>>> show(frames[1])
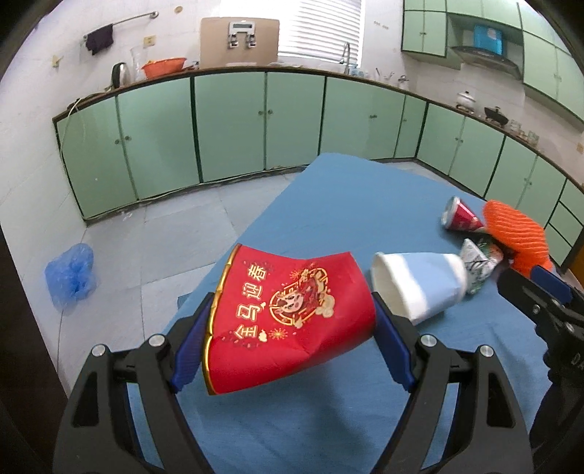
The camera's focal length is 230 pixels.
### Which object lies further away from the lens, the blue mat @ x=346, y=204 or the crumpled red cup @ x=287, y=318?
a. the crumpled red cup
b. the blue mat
b.

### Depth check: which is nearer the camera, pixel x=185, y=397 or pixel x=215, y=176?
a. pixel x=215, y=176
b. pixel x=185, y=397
b.

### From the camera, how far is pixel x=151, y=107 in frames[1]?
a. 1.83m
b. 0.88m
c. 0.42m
b.

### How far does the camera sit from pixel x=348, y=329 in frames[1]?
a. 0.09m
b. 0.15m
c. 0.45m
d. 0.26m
a.

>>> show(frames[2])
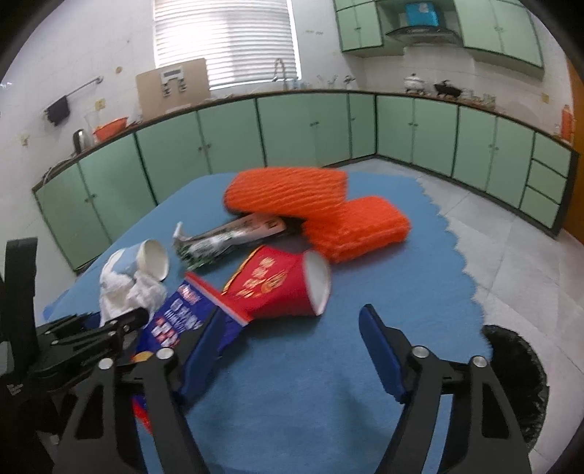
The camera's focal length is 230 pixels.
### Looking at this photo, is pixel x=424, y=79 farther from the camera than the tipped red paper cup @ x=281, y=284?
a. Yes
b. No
a.

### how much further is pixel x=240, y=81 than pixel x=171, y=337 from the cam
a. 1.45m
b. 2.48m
a.

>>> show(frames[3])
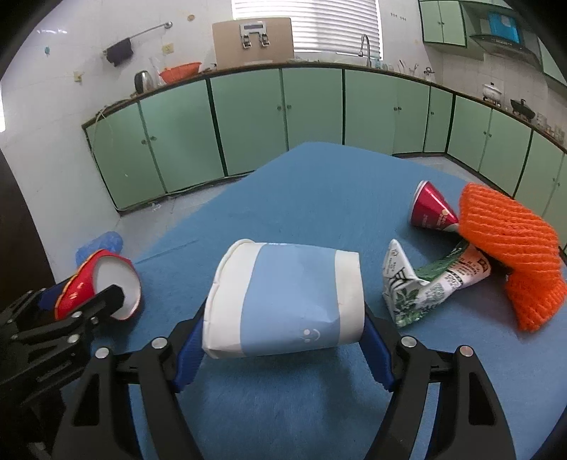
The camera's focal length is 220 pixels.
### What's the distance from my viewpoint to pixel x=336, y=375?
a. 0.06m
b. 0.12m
b.

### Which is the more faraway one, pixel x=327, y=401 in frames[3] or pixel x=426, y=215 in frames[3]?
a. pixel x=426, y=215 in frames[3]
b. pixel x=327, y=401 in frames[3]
a.

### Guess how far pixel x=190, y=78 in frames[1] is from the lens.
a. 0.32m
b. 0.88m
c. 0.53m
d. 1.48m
b.

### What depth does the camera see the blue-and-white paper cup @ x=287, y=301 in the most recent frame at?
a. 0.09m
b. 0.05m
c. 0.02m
a.

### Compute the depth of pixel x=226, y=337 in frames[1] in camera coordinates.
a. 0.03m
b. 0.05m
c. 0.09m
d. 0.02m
c.

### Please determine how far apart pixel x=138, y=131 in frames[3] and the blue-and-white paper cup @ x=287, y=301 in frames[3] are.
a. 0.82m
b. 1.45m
b.

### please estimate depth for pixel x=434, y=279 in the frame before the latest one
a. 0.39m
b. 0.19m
b.

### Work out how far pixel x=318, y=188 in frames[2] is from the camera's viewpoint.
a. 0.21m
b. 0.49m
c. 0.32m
a.

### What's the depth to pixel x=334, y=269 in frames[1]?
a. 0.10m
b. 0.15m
a.

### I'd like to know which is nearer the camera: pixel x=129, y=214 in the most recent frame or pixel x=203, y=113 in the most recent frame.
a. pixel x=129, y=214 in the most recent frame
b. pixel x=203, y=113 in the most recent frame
b.

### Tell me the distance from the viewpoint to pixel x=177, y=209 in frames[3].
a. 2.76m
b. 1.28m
b.

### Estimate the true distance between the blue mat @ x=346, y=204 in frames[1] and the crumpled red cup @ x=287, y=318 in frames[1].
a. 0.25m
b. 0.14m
a.

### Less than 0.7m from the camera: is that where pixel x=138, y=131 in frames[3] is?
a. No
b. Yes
a.

